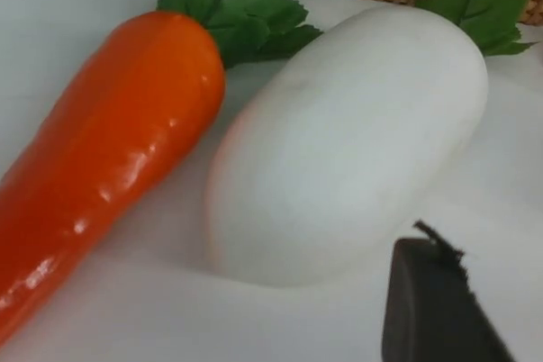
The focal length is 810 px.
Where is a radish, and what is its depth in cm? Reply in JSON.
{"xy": [344, 144], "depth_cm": 21.6}
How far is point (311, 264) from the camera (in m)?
0.21
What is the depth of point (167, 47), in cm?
23.0
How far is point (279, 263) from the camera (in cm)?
21.5
